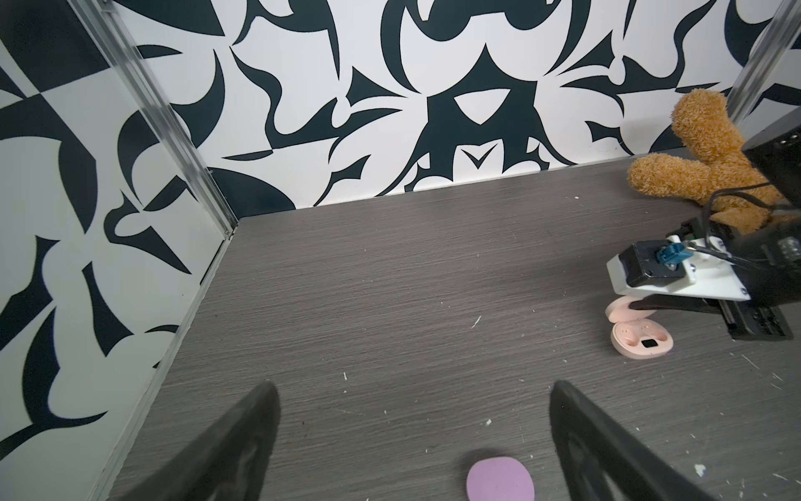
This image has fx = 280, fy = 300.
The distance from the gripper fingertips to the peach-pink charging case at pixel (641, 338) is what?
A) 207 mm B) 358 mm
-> B)
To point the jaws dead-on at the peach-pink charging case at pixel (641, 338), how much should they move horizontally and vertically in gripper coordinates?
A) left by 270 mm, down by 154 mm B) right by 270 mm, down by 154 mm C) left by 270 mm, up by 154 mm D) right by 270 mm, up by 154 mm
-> B)
